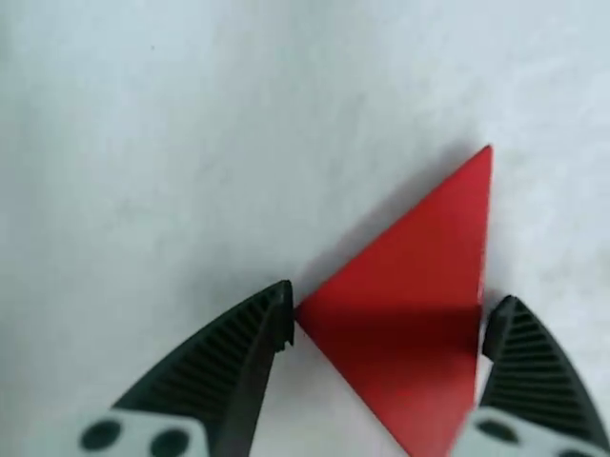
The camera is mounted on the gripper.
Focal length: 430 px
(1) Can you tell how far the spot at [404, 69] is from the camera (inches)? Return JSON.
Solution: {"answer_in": 6.0}
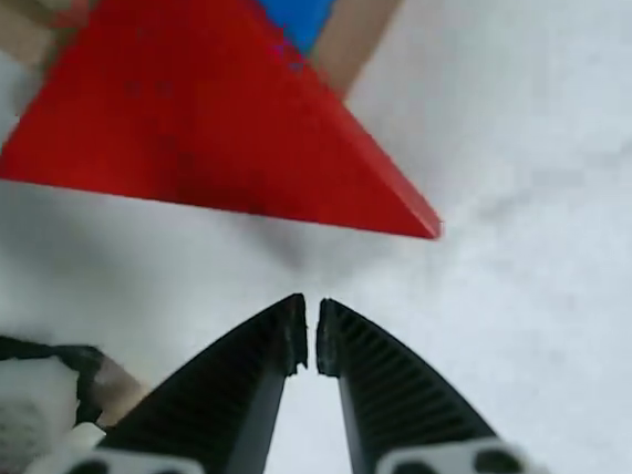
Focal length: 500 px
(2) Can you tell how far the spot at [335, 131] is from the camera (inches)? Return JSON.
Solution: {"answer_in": 3.8}
